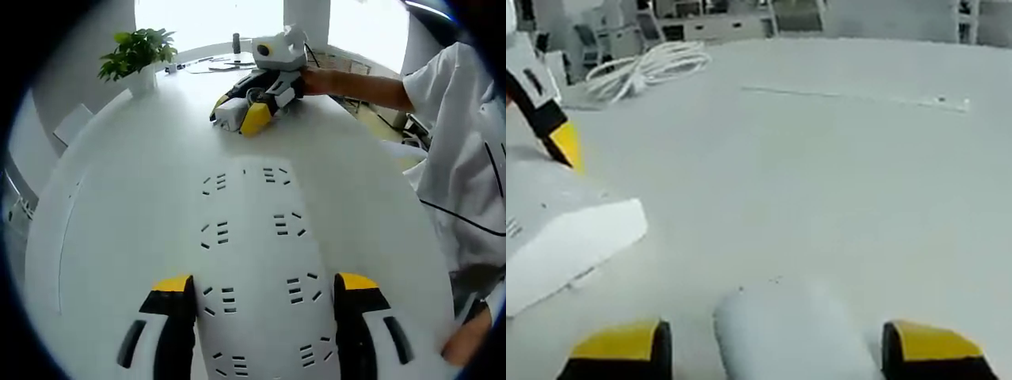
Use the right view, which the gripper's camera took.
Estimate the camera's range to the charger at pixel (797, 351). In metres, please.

0.089

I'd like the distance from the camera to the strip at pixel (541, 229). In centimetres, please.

15.5

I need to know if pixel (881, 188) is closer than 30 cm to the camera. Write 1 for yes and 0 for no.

1

